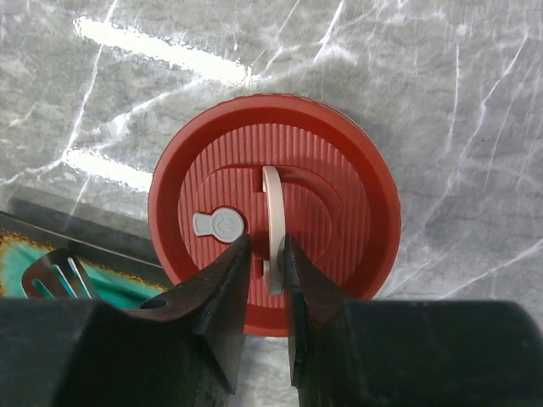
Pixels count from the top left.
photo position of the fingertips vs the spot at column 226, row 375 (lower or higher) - higher
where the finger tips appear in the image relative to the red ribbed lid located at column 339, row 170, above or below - below
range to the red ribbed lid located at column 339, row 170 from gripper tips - 47 millimetres
